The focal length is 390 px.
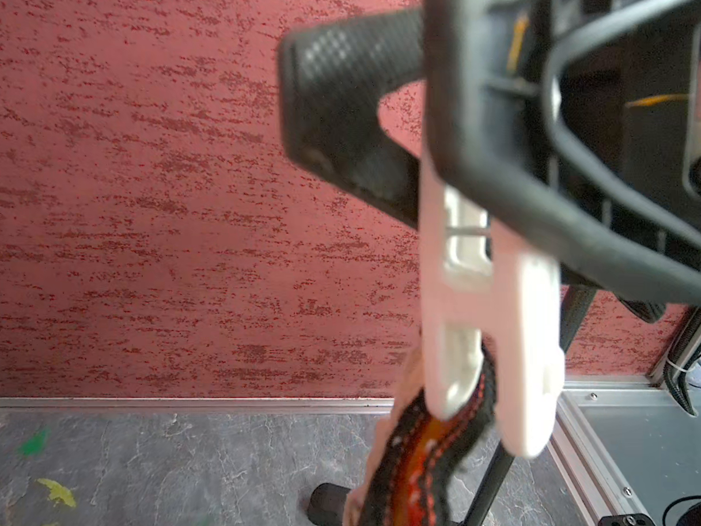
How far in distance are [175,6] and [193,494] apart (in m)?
0.43

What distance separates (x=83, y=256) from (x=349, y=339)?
31.4cm

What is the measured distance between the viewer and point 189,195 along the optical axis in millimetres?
433

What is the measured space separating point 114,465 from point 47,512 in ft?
0.18

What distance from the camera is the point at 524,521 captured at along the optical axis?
1.342ft

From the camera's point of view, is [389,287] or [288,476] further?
[389,287]

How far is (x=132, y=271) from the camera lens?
0.47 meters

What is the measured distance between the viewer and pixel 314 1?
35.3 cm

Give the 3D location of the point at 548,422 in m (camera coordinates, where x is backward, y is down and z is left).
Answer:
(-0.058, 0.024, -0.032)

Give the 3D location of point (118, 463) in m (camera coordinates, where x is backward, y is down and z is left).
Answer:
(-0.432, 0.193, 0.234)

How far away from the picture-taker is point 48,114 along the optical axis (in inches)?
15.43

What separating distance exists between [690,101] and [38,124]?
486mm

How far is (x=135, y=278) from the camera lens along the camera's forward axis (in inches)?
18.77

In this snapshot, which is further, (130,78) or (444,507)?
(130,78)

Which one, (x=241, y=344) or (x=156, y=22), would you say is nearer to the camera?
(x=156, y=22)

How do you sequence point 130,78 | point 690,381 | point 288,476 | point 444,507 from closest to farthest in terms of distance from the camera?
point 444,507 → point 130,78 → point 288,476 → point 690,381

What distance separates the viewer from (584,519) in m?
0.42

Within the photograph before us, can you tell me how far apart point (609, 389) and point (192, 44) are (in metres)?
0.72

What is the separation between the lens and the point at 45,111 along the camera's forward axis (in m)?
0.39

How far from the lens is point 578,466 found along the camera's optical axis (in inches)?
18.49

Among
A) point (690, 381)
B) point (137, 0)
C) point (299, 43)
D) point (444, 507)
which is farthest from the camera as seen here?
point (690, 381)

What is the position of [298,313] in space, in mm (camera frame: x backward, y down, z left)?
(-514, 62, 63)

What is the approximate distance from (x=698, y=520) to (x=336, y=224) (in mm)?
428
